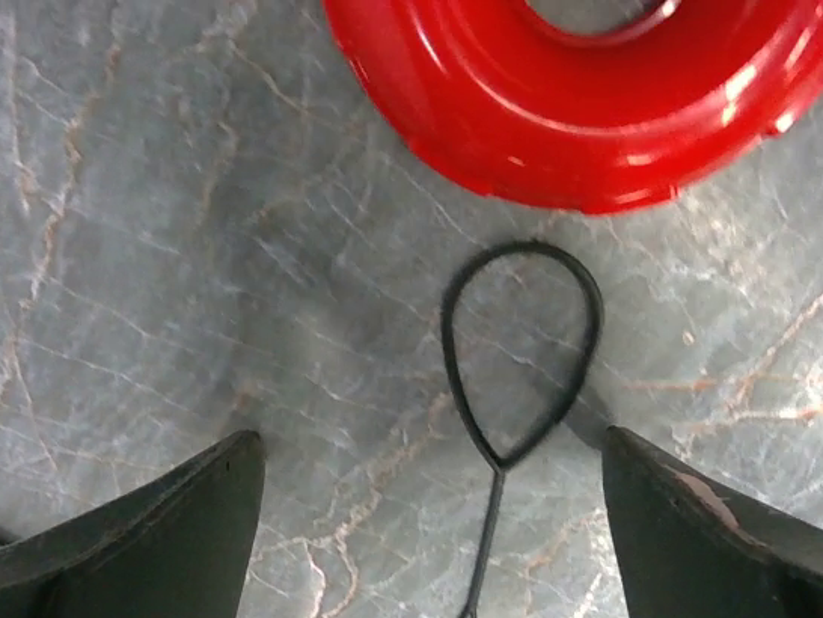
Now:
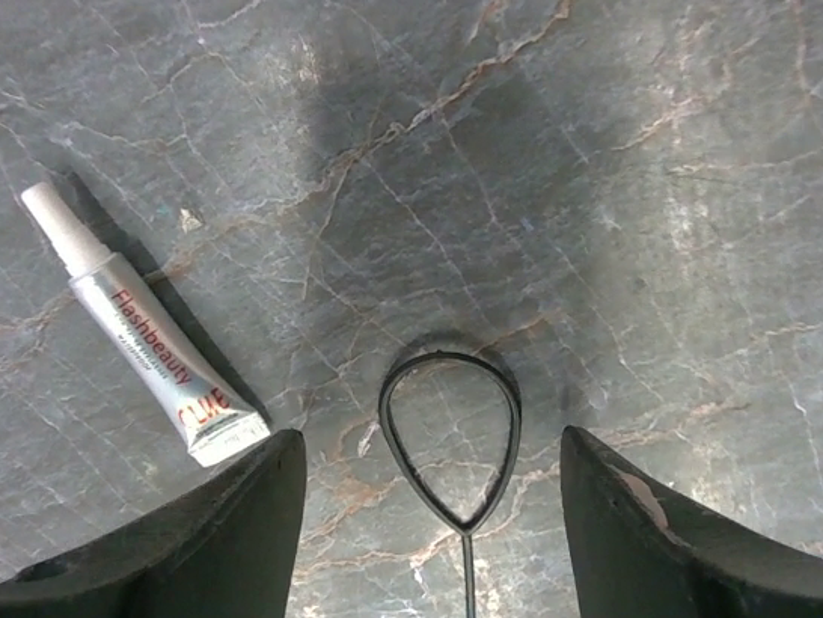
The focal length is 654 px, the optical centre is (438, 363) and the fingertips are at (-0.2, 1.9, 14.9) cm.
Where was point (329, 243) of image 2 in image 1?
[42, 415]
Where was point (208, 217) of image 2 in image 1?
out of view
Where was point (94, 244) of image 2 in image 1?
out of view
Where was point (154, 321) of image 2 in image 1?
out of view
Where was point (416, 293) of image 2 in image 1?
[133, 421]
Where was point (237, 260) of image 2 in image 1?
out of view
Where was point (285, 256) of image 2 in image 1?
[20, 442]
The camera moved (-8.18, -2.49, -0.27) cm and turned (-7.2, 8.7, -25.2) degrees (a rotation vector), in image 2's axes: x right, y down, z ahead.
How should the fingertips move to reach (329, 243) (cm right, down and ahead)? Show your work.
In image 1: (42, 415)
Lens distortion: small
With the camera's turn undone = (42, 415) rotated by (7.2, -8.7, 25.2) degrees = (-76, 117)
Disparity in x = -76 - 329 = -405 px
Pixels from centre = -76 - 438 = -514 px
Depth = (focal length · move right - pixels from centre · move ahead) / disparity = (654 · (-8.18) - (-514) · (-0.27)) / (-405) = (-5349.72 - 138.78) / (-405) = -5488.5 / (-405) = 13.6 cm
Right of the camera = (x - centre x) · depth / focal length = (329 - 438) · 13.6 / 654 = -2.3 cm
Down from the camera = (y - centre y) · depth / focal length = (243 - 363) · 13.6 / 654 = -2.5 cm
Offset = (right, down, depth) - fingertips = (-2.3, -2.5, 13.6) - (-0.2, 1.9, 14.9) = (-2.1, -4.4, -1.3) cm
Between the fingers? no
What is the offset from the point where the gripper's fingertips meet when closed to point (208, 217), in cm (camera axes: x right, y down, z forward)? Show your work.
In image 1: out of view, so can't triangulate
Depth by eye ≈ 13.3 cm
Right of the camera = (x - centre x) · depth / focal length = (208 - 438) · 13.3 / 654 = -4.7 cm
Down from the camera = (y - centre y) · depth / focal length = (217 - 363) · 13.3 / 654 = -3.0 cm
Offset = (right, down, depth) - fingertips = (-4.7, -3.0, 13.3) - (-0.2, 1.9, 14.9) = (-4.5, -4.9, -1.6) cm
Between the fingers? no
